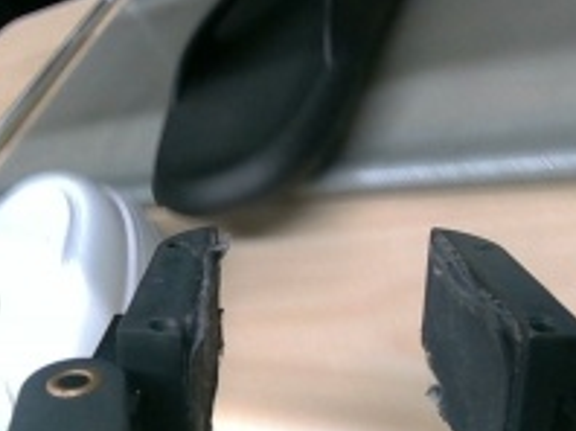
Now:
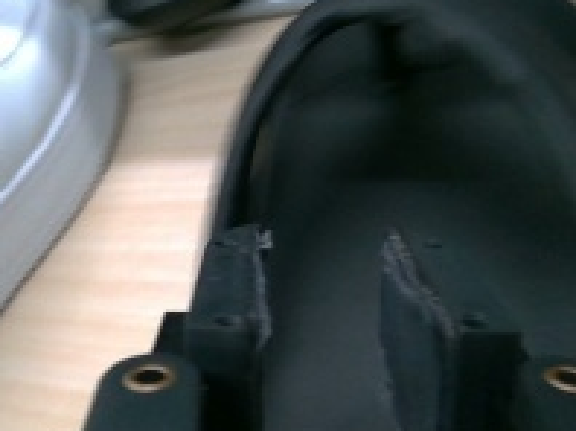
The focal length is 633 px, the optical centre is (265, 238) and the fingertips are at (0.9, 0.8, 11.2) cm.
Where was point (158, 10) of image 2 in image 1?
[219, 208]
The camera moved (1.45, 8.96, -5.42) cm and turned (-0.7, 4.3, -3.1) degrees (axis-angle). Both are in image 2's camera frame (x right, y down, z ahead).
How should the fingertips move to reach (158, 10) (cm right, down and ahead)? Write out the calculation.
Same point in image 1: (219, 208)
Lens distortion: small
Without the rotation = (219, 208) rotated by (0.7, -4.3, 3.1) degrees = (173, 196)
Shift in y = 196 - 10 = 186 px
Pixels from centre = 196 - 238 = -42 px
Depth = (focal length * move down - pixels from centre * move ahead) / shift = (633 * 8.96 - (-42) * (-5.42)) / 186 = (5671.68 - 227.64) / 186 = 5444.04 / 186 = 29.3 cm
Right of the camera = (x - centre x) * depth / focal length = (158 - 265) * 29.3 / 633 = -5.0 cm
Down from the camera = (y - centre y) * depth / focal length = (10 - 238) * 29.3 / 633 = -10.6 cm
From the fingertips = (right, down, depth) - fingertips = (-5.0, -10.6, 29.3) - (0.9, 0.8, 11.2) = (-5.9, -11.4, 18.1) cm
Between the fingers? no
